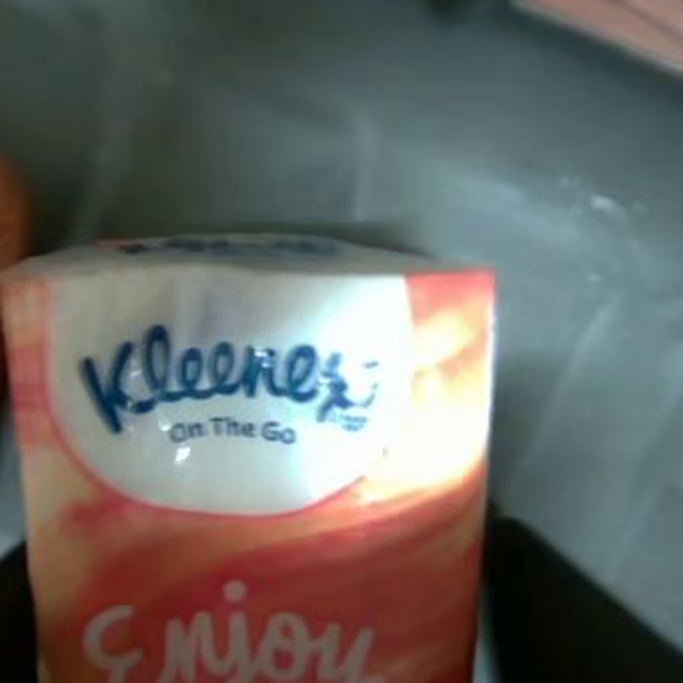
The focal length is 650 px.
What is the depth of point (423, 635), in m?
0.071
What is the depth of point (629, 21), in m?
0.087
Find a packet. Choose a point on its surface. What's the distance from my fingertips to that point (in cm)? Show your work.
Where the fingertips would meet: at (266, 556), depth: about 9.5 cm
Packet: at (251, 371), depth: about 6.5 cm
Ahead = object depth - fingertip depth = 6.5 - 9.5 = -3.0 cm
Right of the fingertips: about -0.1 cm
Down from the fingertips: about -2.9 cm
Straight-line distance = sqrt(ahead^2 + right^2 + down^2) = sqrt((-3.0)^2 + (-0.1)^2 + (-2.9)^2) = 4.2 cm
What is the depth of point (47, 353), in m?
0.066
